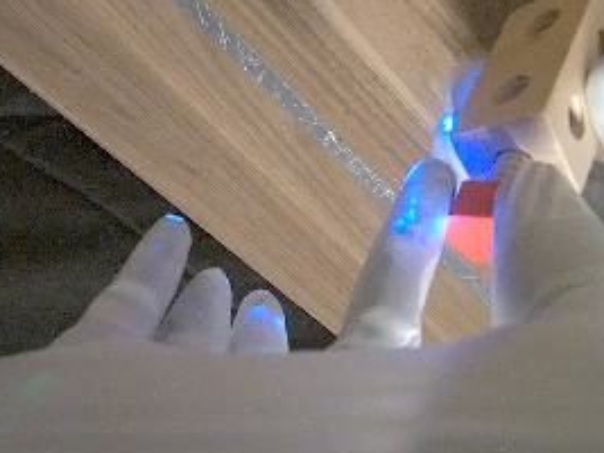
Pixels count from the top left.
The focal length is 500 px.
Q1. Give me the range from the camera to the surface at 184,26. Give it in centimetres. Write numbers in words.
A1. thirty-nine centimetres

Q2. please estimate depth for the surface at 381,155
Give it in centimetres. Write numbers in words.
A2. forty centimetres

Q3. the surface at 37,175 further from lens than the surface at 453,10
Return a boolean.
A3. true

Q4. What's the distance to the surface at 55,311 from the camera position? Give it in centimetres. Write numbers in words.
A4. fifty-one centimetres

Q5. how far the surface at 270,207 from the surface at 184,26
Give it in centimetres. Write numbers in words.
A5. eighteen centimetres

Q6. Report the depth value at the surface at 102,157. Give it in centimetres. Write numbers in words.
A6. fifty-seven centimetres

